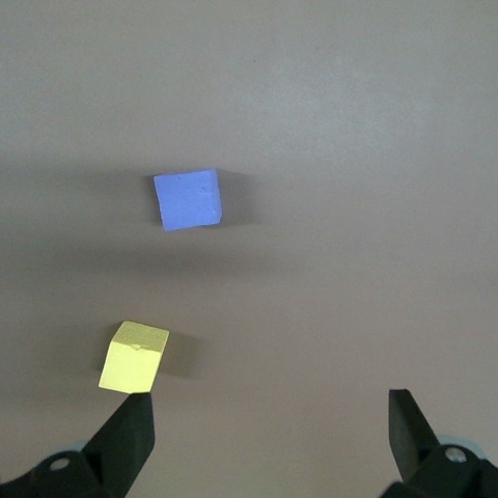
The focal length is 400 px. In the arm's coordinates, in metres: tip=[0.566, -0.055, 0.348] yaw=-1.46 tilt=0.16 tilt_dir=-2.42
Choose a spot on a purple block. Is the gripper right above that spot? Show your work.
Purple block: at (188, 196)
Where the gripper would land: (259, 229)
Offset right in the image ≈ -0.075 m
Offset up in the image ≈ 0.050 m
Image right, in the arm's axes = (cos(yaw), sin(yaw)) = (cos(-1.46), sin(-1.46)) = (0.111, -0.994)
Image up, in the arm's axes = (-sin(yaw), cos(yaw)) = (0.994, 0.111)
Move = offset right × image right + offset up × image up = -0.075 × (0.111, -0.994) + 0.050 × (0.994, 0.111) = (0.041, 0.080) m
New position = tip + move = (0.566, -0.055) + (0.041, 0.080) = (0.607, 0.025) m
Distance to move = √(0.041² + 0.080²) = 0.090 m
Lined up (within 0.02 m)? 0.090 ≥ 0.02, so no
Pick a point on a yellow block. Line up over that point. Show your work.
Yellow block: at (137, 344)
Where the gripper would land: (259, 229)
Offset right in the image ≈ -0.150 m
Offset up in the image ≈ -0.123 m
Image right, in the arm's axes = (cos(yaw), sin(yaw)) = (cos(-1.46), sin(-1.46)) = (0.111, -0.994)
Image up, in the arm's axes = (-sin(yaw), cos(yaw)) = (0.994, 0.111)
Move = offset right × image right + offset up × image up = -0.150 × (0.111, -0.994) + (-0.123) × (0.994, 0.111) = (-0.139, 0.135) m
New position = tip + move = (0.566, -0.055) + (-0.139, 0.135) = (0.427, 0.080) m
Distance to move = √((-0.139)² + 0.135²) = 0.194 m
Lined up before moving (within 0.02 m)? 0.194 ≥ 0.02, so no
